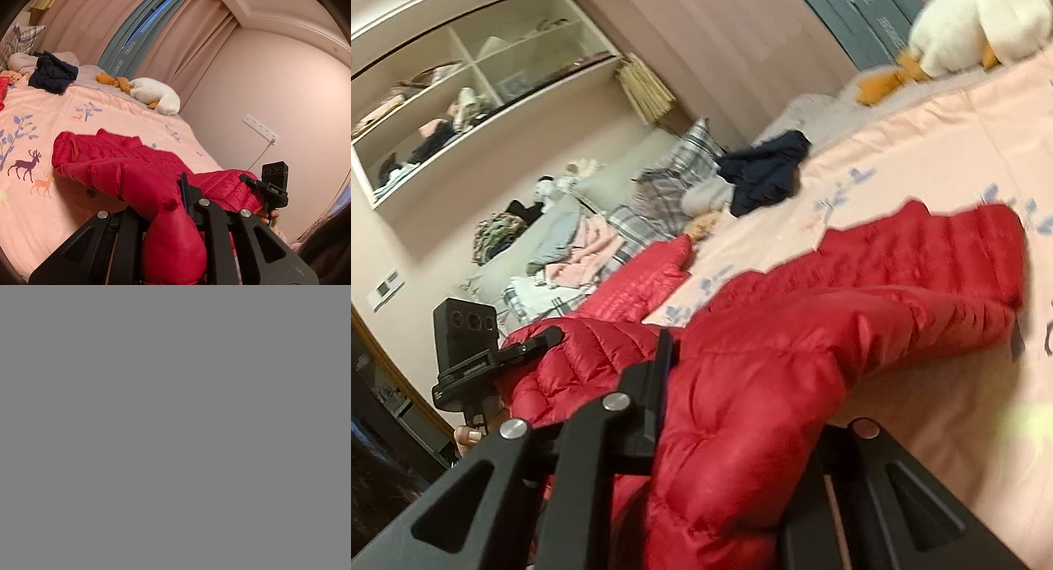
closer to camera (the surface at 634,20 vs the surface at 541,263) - the surface at 541,263
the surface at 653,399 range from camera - 86 mm
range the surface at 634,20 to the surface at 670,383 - 2165 mm
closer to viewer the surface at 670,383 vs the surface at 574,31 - the surface at 670,383
